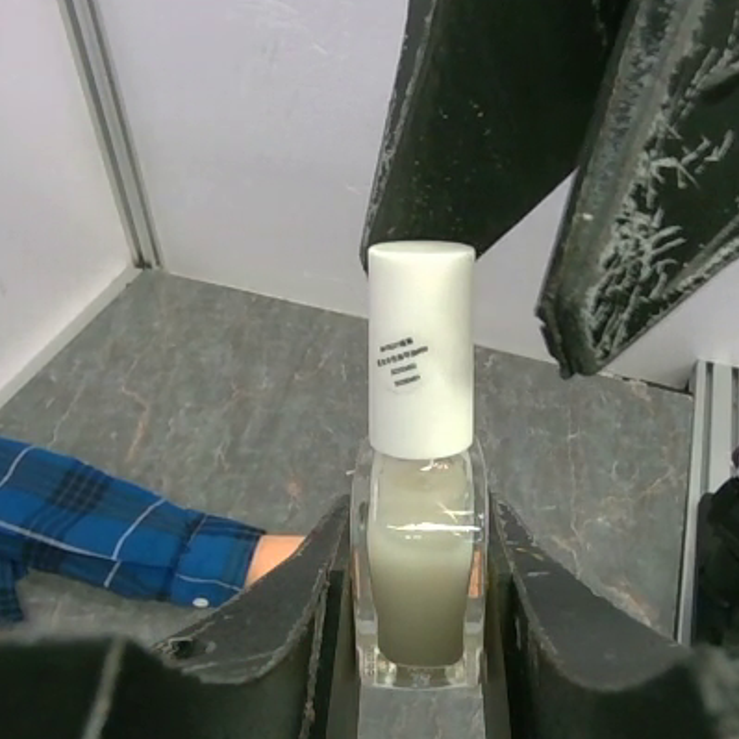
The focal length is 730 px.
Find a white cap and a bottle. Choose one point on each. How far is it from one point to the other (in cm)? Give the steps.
White cap: pixel (419, 278), depth ≈ 9.8 cm
Bottle: pixel (419, 480), depth ≈ 10.6 cm
Difference across the image ≈ 2.8 cm
Depth difference = 10.6 - 9.8 = 0.8 cm
Distance = sqrt(difference across the image^2 + depth difference^2) = sqrt(2.8^2 + 0.8^2) = 2.9 cm
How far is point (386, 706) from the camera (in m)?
0.56
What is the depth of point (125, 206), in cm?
91.7
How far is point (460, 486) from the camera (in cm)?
10.7
